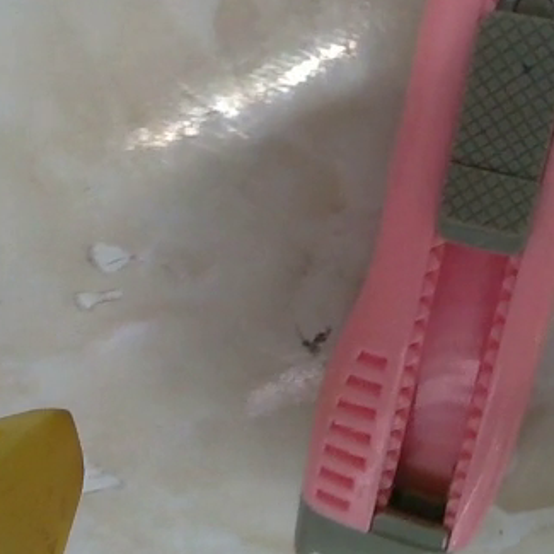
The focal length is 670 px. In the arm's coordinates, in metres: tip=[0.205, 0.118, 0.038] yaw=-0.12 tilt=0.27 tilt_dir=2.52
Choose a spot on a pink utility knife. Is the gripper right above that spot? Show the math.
Pink utility knife: at (493, 200)
Going straight down, the gripper lands at: (388, 367)
Gap right in the image ≈ 0.016 m
Gap up in the image ≈ 0.032 m
Image right, in the arm's axes = (cos(yaw), sin(yaw)) = (cos(-0.12), sin(-0.12)) = (0.993, -0.120)
Image up, in the arm's axes = (-sin(yaw), cos(yaw)) = (0.120, 0.993)
Move = gap right × image right + gap up × image up = 0.016 × (0.993, -0.120) + 0.032 × (0.120, 0.993) = (0.020, 0.030) m
Goal = tip + move = (0.205, 0.118) + (0.020, 0.030) = (0.225, 0.148) m
Distance to move = √(0.020² + 0.030²) = 0.036 m
Lined up (within 0.02 m)? 0.036 ≥ 0.02, so no
